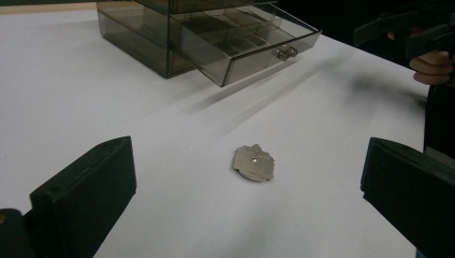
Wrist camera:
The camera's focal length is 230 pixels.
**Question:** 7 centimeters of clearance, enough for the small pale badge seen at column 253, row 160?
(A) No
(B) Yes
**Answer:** B

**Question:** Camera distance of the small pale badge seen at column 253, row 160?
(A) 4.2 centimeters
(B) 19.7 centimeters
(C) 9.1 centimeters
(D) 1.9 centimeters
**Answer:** B

